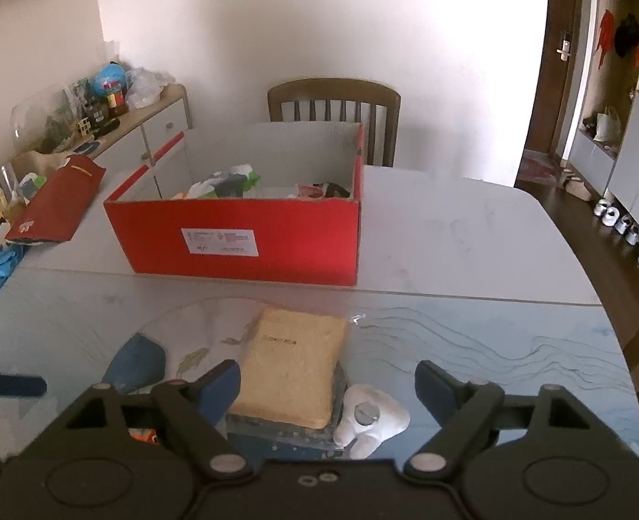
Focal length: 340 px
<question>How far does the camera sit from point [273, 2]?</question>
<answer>It's 34.5 inches away.</answer>
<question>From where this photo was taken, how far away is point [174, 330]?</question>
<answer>Depth: 12.7 inches.</answer>
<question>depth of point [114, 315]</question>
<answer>13.3 inches from the camera.</answer>
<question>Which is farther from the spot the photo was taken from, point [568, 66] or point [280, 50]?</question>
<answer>The farther one is point [568, 66].</answer>
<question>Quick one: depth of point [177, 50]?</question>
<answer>About 39.5 inches.</answer>
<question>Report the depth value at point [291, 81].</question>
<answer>42.0 inches.</answer>
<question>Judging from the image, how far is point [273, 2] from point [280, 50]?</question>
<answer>~7.3 inches</answer>
